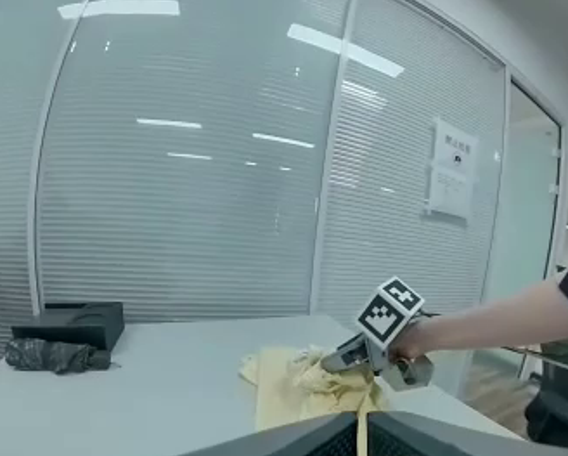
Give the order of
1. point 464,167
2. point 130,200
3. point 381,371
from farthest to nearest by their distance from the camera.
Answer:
point 464,167, point 130,200, point 381,371

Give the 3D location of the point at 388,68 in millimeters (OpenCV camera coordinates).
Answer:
(418, -731, 1058)

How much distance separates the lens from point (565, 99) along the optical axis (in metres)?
1.351

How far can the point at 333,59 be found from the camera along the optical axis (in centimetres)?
101.0

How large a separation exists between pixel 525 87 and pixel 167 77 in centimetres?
204.8

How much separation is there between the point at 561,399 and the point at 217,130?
1509 millimetres

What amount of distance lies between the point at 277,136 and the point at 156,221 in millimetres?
509

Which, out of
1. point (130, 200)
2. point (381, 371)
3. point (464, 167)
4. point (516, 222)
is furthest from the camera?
point (516, 222)

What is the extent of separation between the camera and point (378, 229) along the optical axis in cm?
105.9

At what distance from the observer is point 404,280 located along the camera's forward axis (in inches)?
42.81

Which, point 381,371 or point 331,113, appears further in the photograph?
point 331,113

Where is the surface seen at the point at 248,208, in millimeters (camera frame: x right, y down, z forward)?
(-125, -68, 962)

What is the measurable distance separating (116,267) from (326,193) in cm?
79.5

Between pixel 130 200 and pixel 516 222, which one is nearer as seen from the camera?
pixel 130 200

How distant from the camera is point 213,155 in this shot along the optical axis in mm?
940

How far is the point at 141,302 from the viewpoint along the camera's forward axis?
89.9 centimetres

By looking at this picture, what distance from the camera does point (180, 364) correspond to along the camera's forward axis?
546 millimetres

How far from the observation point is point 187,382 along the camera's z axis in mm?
476

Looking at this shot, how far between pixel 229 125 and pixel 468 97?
119.7cm

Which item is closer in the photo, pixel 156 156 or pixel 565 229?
pixel 156 156

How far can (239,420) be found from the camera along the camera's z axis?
365 mm

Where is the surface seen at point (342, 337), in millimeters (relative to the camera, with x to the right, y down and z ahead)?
(168, 331, 736)

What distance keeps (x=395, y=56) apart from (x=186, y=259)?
3.987ft
